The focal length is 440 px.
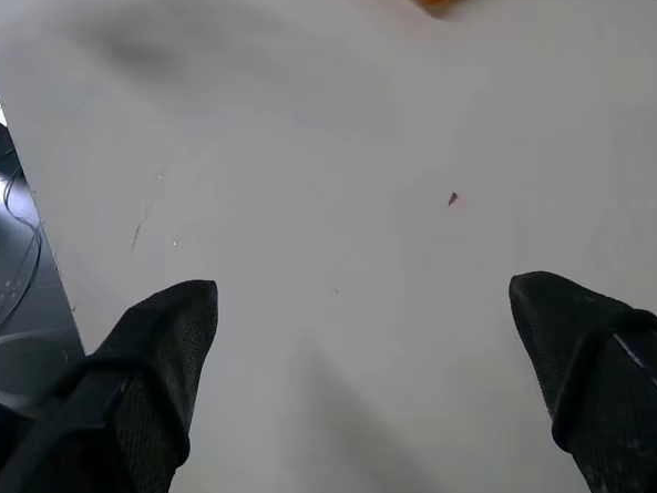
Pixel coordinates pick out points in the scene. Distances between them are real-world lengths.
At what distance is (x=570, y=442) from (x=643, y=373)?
0.078ft

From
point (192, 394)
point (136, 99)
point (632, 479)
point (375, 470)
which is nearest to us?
point (632, 479)

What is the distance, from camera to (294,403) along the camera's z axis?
16.0 cm

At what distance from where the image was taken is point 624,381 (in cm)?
6.3

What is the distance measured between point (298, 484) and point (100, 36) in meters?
0.37

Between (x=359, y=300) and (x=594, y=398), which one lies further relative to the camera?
(x=359, y=300)

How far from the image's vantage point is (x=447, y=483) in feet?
0.40

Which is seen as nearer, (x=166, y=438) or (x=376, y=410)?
(x=166, y=438)

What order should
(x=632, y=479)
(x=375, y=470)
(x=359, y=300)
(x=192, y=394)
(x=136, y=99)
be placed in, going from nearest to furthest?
(x=632, y=479) < (x=192, y=394) < (x=375, y=470) < (x=359, y=300) < (x=136, y=99)

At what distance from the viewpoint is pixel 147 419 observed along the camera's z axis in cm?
6.5

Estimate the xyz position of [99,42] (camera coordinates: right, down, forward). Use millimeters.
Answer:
(-182, -162, 344)

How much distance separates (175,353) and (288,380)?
0.316 feet

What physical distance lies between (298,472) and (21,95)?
354mm

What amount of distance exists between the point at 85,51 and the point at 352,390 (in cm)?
34.2

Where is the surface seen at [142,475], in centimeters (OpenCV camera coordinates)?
(-2.7, 3.4, 6.3)

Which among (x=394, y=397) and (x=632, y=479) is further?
(x=394, y=397)

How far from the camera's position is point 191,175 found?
0.23 m

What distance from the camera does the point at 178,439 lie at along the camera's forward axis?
0.242ft

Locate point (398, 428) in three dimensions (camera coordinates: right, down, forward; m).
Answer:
(0.023, 0.061, 0.145)

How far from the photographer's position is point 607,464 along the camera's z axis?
0.07 m

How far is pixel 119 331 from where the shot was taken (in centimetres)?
7.1

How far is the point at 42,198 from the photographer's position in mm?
260
